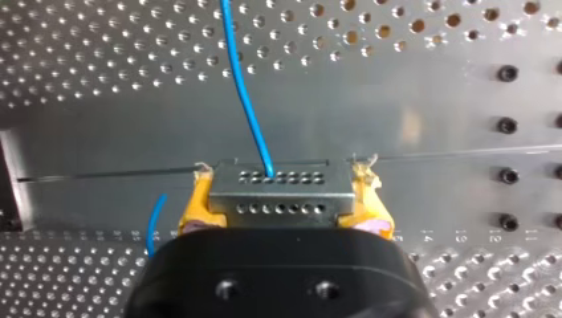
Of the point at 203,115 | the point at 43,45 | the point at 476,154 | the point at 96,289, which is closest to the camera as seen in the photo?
the point at 476,154

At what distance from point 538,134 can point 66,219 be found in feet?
1.263

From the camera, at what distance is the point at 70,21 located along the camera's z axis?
32.7 cm

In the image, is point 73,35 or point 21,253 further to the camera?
point 21,253

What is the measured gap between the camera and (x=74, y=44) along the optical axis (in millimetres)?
331

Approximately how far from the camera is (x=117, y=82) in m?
0.326

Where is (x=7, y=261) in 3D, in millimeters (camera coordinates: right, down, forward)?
(-284, 94, 412)

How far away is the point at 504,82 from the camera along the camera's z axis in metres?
0.240

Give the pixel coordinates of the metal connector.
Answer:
[279,190]

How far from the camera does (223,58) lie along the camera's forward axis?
0.293 metres

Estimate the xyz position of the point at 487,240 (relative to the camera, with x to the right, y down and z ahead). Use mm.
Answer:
(133, 46, 262)

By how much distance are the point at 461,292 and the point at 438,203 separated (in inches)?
2.54

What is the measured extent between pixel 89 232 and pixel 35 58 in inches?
6.28

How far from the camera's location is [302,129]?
0.285 m

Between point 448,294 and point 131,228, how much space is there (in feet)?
0.856

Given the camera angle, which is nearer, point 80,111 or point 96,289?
point 80,111

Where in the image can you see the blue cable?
(245,100)

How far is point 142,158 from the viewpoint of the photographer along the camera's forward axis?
334mm

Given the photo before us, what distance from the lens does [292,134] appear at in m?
0.289
